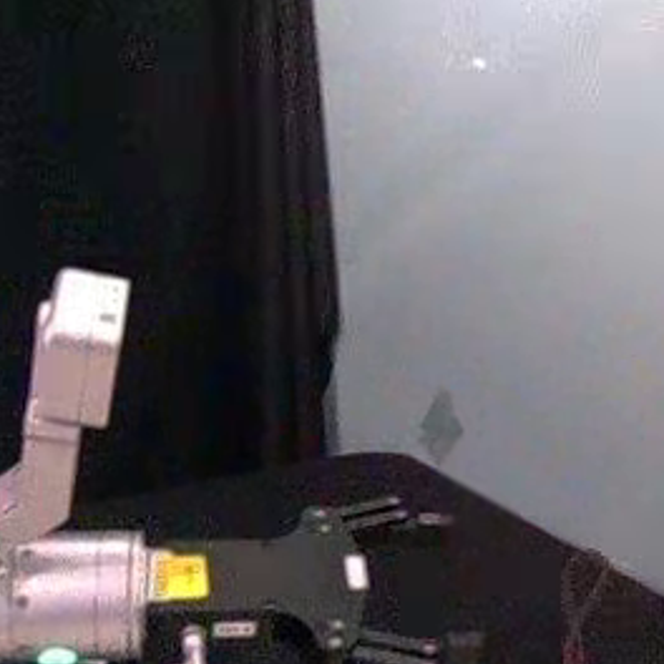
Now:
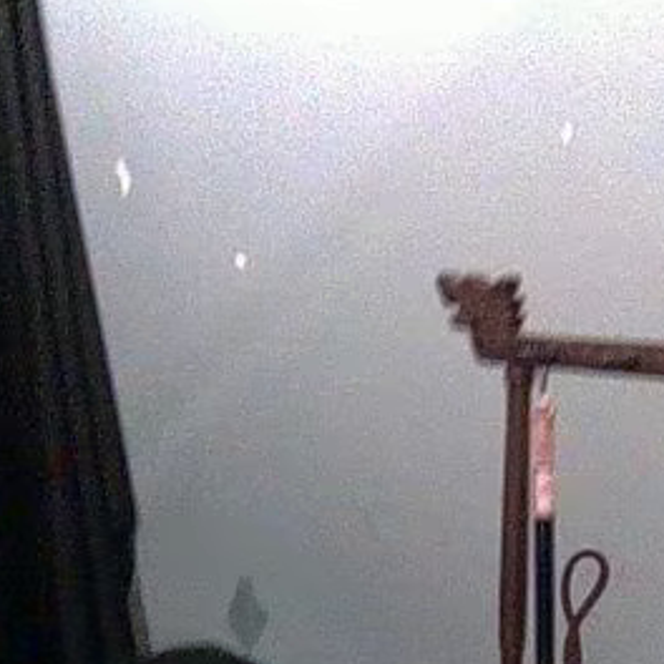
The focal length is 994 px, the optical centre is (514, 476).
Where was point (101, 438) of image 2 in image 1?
[316, 242]
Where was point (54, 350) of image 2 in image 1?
[279, 148]
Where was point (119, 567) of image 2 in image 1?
[321, 370]
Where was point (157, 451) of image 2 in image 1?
[369, 258]
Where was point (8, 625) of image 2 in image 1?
[217, 413]
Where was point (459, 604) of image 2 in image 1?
out of view
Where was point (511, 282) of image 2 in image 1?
out of view
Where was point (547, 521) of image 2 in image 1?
out of view
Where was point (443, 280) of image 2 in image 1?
out of view
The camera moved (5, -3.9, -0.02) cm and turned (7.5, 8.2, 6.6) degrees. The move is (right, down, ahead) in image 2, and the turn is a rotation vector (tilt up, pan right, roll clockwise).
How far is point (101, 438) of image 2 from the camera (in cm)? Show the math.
Same point in image 1: (316, 242)
Lens distortion: small
Corrected for the turn = (316, 242) rotated by (-7.5, -8.2, -6.6) degrees = (150, 402)
Shift in x = 150 - 101 = 49 px
Pixels from centre = 150 - 514 = -364 px
Depth = (focal length * move right - pixels from centre * move ahead) / shift = (994 * 5 - (-364) * (-0.02)) / 49 = (4970 - 7.28) / 49 = 4962.72 / 49 = 101.3 cm
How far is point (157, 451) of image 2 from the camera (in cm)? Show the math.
Same point in image 1: (369, 258)
Lens distortion: small
Corrected for the turn = (369, 258) rotated by (-7.5, -8.2, -6.6) degrees = (207, 413)
Shift in x = 207 - 157 = 50 px
Pixels from centre = 207 - 514 = -307 px
Depth = (focal length * move right - pixels from centre * move ahead) / shift = (994 * 5 - (-307) * (-0.02)) / 50 = (4970 - 6.14) / 50 = 4963.86 / 50 = 99.3 cm
